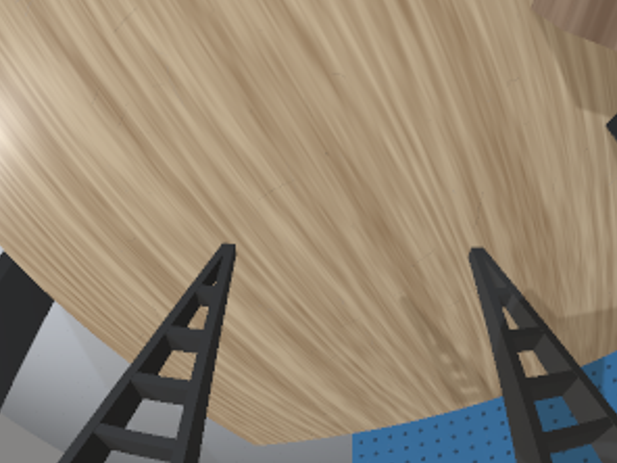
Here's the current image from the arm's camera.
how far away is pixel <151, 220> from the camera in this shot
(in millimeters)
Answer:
~223 mm
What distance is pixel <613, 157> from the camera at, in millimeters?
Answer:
~183 mm
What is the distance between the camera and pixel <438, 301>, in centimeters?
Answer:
~25.6 cm
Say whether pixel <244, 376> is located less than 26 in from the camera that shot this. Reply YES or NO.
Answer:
YES
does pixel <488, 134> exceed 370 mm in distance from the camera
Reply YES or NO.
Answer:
NO
